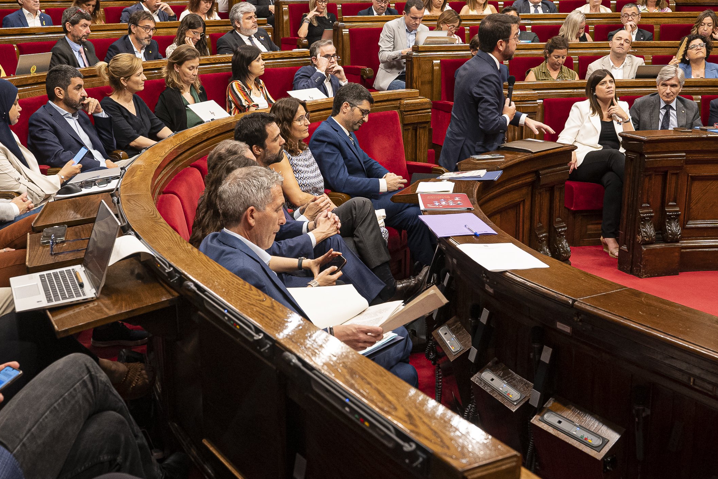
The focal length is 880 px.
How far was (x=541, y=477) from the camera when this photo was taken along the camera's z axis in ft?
7.64

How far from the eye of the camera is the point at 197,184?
345 centimetres

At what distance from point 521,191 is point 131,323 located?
227 cm

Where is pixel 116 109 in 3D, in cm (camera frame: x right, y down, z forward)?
(-123, -66, 435)

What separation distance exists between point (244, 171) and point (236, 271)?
0.31 m

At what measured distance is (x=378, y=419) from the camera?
1190 millimetres

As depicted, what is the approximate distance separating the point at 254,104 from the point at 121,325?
2.40 meters

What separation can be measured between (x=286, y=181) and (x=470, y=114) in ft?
4.97

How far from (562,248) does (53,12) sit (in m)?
4.39

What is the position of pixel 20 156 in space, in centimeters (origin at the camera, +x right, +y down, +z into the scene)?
(-148, -36, 370)

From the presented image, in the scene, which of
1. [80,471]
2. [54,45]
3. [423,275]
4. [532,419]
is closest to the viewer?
[80,471]

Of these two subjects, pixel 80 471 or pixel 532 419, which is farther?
pixel 532 419

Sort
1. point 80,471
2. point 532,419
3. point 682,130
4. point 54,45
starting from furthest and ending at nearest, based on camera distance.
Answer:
1. point 54,45
2. point 682,130
3. point 532,419
4. point 80,471

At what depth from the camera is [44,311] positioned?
2092 mm

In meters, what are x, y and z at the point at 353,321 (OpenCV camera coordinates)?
(-0.02, 0.21, 2.26)

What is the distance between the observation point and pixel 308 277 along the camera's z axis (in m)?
2.91

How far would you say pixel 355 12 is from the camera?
833 cm

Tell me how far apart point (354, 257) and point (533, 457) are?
1191mm

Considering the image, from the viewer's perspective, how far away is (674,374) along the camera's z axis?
191cm

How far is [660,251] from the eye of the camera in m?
4.45

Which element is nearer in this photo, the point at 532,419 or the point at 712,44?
the point at 532,419

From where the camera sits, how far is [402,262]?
14.1 feet

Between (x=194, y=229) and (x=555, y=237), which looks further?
(x=555, y=237)
